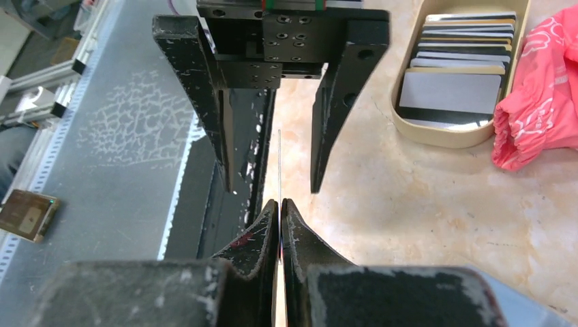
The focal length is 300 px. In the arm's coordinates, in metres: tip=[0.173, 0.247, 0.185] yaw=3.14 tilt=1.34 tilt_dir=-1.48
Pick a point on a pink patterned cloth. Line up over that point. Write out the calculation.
Pink patterned cloth: pixel (534, 116)
Spot straight below the gripper: (348, 256)
Gap right in the image ≈ 0.163 m
Gap up in the image ≈ 0.084 m
Image right, in the arm's axes = (cos(yaw), sin(yaw)) = (cos(3.14), sin(3.14)) = (-1.000, 0.002)
Image up, in the arm's axes = (-sin(yaw), cos(yaw)) = (-0.002, -1.000)
Move = gap right × image right + gap up × image up = 0.163 × (-1.000, 0.002) + 0.084 × (-0.002, -1.000) = (-0.163, -0.084) m
New position = tip + move = (0.173, 0.247) + (-0.163, -0.084) = (0.010, 0.163) m
Distance to move = √((-0.163)² + (-0.084)²) = 0.183 m
Lined up to begin with (within 0.02 m)? 0.183 ≥ 0.02, so no
